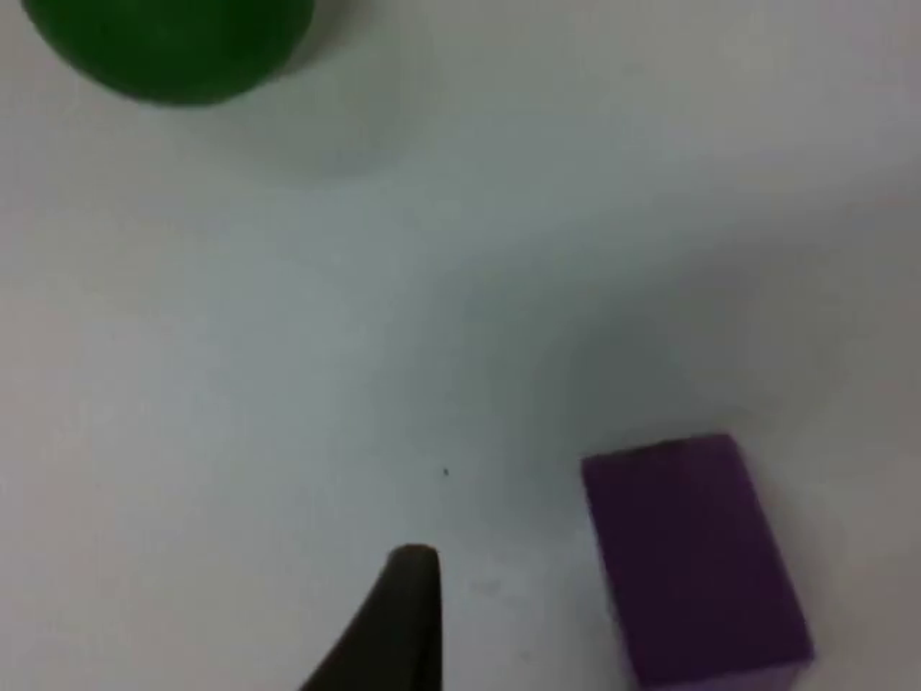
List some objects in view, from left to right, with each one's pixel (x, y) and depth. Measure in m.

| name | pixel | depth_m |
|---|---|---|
| green round object | [160, 51] | 0.126 |
| purple rectangular block | [702, 592] | 0.145 |

